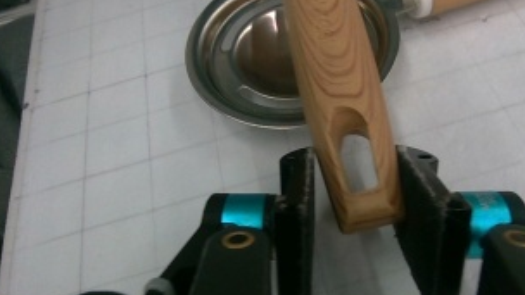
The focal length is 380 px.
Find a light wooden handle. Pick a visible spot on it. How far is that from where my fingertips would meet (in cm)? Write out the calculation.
Where the fingertips would meet: at (345, 186), depth ≈ 11.2 cm
Light wooden handle: at (337, 76), depth ≈ 9.6 cm
Forward = object depth − fingertip depth = 9.6 − 11.2 = -1.6 cm
Right of the fingertips ≈ -0.3 cm
Down from the fingertips ≈ -2.9 cm
Distance = √(forward² + right² + down²) = √((-1.6)² + (-0.3)² + (-2.9)²) = 3.3 cm
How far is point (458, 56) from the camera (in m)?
0.134
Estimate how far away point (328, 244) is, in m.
0.109
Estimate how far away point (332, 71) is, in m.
0.099
